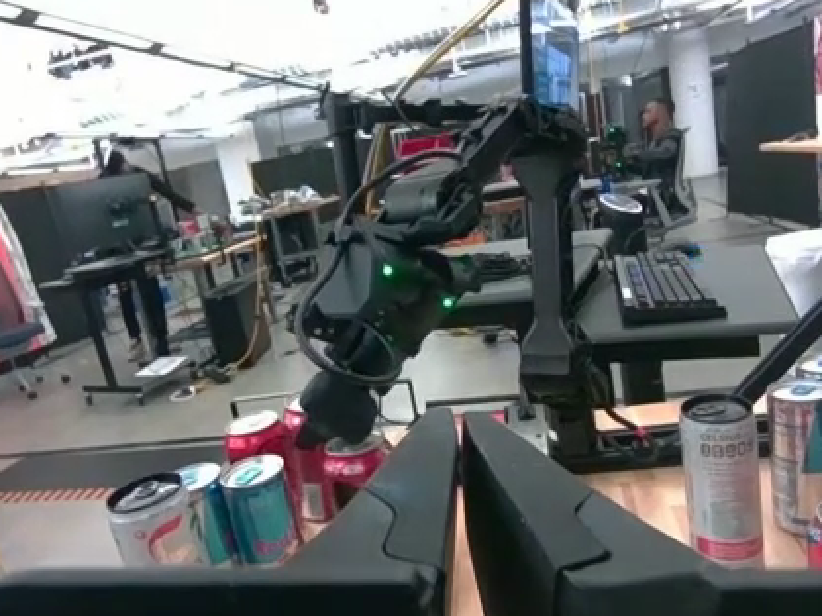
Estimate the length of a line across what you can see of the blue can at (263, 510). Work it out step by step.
Physical size ≈ 4.6 cm
Edge pixels: (231, 518), (290, 504)
Size in pixels = √((290 − 231)² + (518 − 504)²) = 61 px
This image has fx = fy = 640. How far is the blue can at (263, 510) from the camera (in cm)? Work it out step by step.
Depth = focal length × physical size ÷ size in pixels = 640 × 4.6 ÷ 61 = 48.3 cm
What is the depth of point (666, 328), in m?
1.001
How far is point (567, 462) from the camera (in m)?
0.766
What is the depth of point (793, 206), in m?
4.450
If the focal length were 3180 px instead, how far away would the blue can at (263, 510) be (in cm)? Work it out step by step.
Depth = focal length × physical size ÷ size in pixels = 3180 × 4.6 ÷ 61 = 239.8 cm
